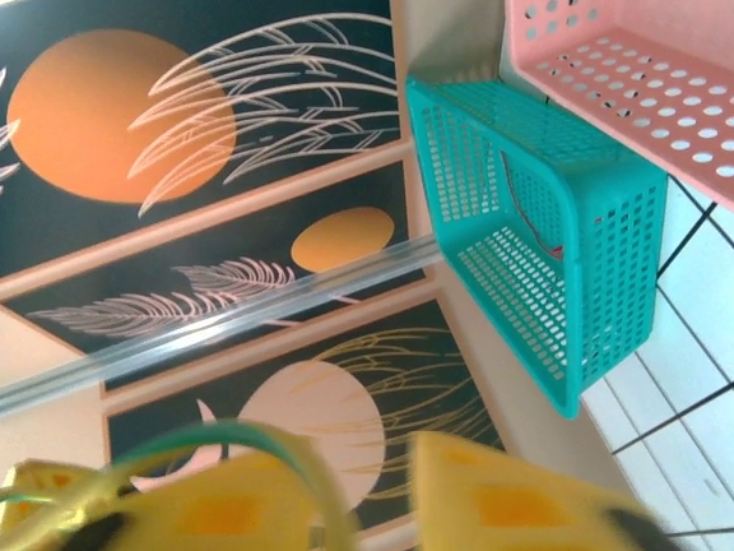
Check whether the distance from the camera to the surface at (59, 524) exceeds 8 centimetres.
Yep
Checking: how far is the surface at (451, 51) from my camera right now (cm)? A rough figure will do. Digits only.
59
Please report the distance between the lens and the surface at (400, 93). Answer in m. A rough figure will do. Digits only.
0.62
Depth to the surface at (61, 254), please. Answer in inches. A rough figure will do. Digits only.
26
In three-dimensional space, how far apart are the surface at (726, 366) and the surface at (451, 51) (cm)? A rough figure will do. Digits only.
43
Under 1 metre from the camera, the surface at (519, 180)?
Yep
